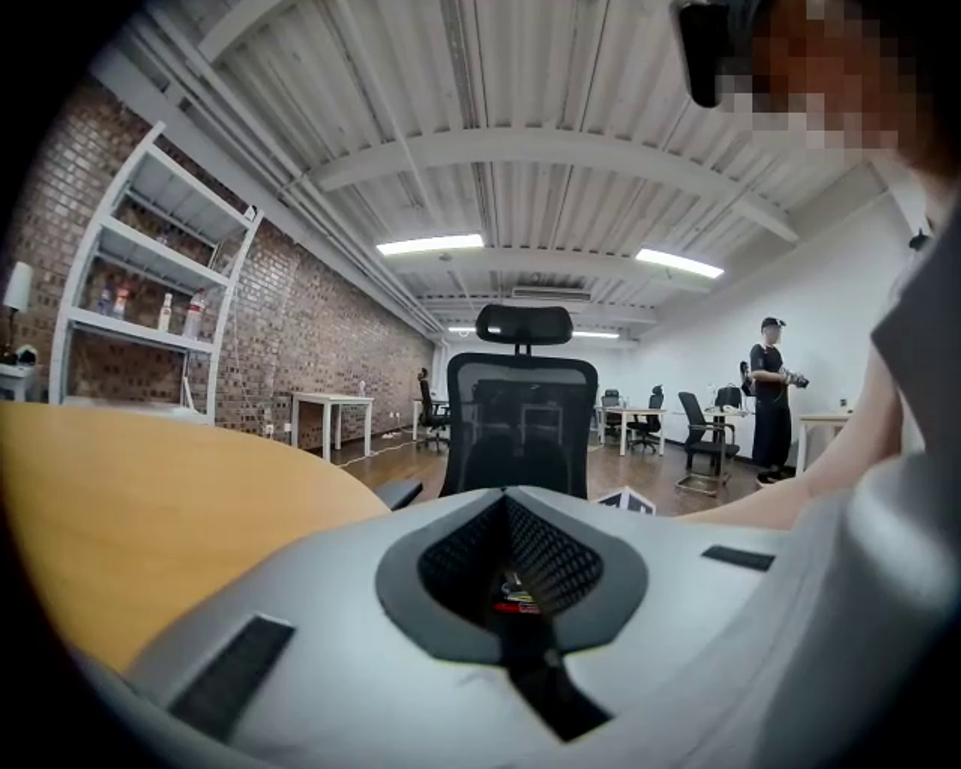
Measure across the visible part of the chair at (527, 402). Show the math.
True span ~ 47.3 cm
Endpoints: (449, 398), (591, 407)
Span in pixels = sqrt((591 - 449)**2 + (407 - 398)**2) = 142 px
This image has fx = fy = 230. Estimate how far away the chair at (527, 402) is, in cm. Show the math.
Distance = focal length * true span / span in pixels = 230 * 47.3 / 142 = 76.6 cm
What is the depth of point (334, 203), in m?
1.869
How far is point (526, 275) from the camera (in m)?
3.793
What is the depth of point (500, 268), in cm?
310.1
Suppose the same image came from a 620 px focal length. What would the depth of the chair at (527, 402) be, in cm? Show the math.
Distance = focal length * true span / span in pixels = 620 * 47.3 / 142 = 206.5 cm
